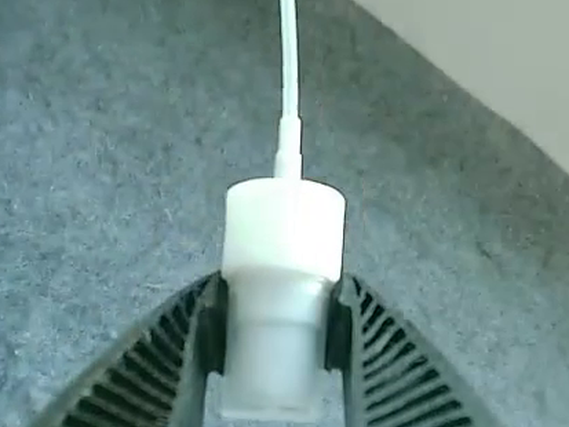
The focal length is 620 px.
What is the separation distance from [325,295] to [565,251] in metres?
0.446

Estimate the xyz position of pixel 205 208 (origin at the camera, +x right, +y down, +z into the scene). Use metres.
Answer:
(-0.047, -0.003, 0.375)

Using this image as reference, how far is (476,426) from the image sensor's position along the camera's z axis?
87 millimetres

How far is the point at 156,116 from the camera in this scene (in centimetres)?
37.9

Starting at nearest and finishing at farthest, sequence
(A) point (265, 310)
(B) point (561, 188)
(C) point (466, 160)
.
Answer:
1. (A) point (265, 310)
2. (C) point (466, 160)
3. (B) point (561, 188)

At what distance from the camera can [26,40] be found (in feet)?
1.170

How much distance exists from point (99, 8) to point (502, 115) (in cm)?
33.2

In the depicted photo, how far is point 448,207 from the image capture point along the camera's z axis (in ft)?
1.517

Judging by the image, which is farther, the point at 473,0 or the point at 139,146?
the point at 473,0

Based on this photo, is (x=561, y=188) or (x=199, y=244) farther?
(x=561, y=188)

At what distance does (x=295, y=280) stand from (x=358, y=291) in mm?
12

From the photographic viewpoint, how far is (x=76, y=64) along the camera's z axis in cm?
36.6

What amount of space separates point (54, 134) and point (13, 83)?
36mm

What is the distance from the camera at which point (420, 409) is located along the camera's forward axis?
0.090 meters

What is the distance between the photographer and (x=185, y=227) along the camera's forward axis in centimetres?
36.6

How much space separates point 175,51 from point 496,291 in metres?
0.285

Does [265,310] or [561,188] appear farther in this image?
[561,188]

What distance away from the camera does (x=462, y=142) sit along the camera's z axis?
490mm

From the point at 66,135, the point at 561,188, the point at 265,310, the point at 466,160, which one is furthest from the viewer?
the point at 561,188

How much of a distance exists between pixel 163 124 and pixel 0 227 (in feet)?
0.357

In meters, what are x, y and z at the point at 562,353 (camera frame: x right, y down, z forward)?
(0.209, 0.105, 0.468)

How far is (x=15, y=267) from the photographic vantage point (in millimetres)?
319

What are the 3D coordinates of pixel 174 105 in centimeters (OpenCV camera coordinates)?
(-6.9, -6.7, 38.7)
